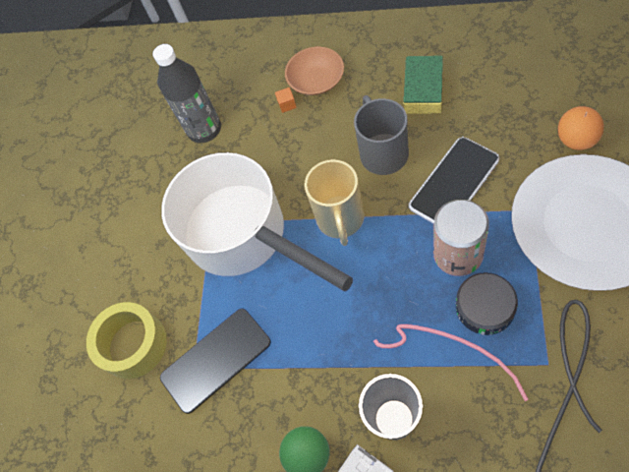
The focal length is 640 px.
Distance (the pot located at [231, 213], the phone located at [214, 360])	25 cm.
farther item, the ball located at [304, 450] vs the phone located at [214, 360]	The phone.
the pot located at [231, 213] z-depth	105 cm.
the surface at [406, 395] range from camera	84 cm.
